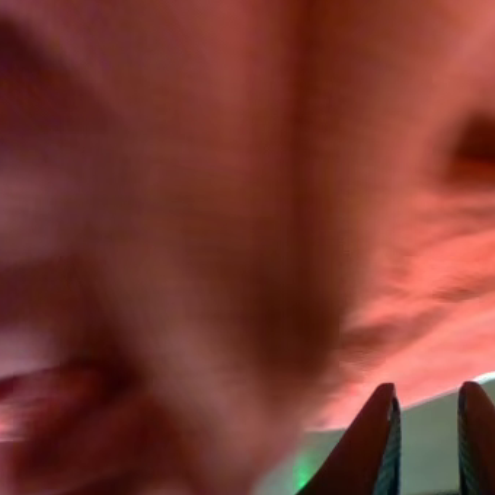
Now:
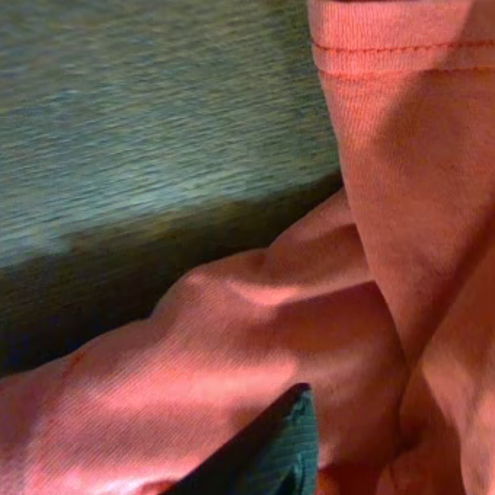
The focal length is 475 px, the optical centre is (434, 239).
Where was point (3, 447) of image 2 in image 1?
out of view
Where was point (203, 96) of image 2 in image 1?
out of view
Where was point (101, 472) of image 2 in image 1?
out of view
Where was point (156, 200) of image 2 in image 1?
out of view
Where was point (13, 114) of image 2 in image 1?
out of view
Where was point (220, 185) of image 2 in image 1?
out of view
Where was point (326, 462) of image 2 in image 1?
[55, 357]
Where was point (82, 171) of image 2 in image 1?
out of view
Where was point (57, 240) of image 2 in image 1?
out of view
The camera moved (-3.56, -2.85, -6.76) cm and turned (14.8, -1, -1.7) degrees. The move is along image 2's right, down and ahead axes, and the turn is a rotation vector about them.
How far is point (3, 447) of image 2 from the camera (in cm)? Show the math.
In image 1: out of view, so can't triangulate
Estimated depth ≈ 10.8 cm
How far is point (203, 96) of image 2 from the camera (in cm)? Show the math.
In image 1: out of view, so can't triangulate
Estimated depth ≈ 10.9 cm
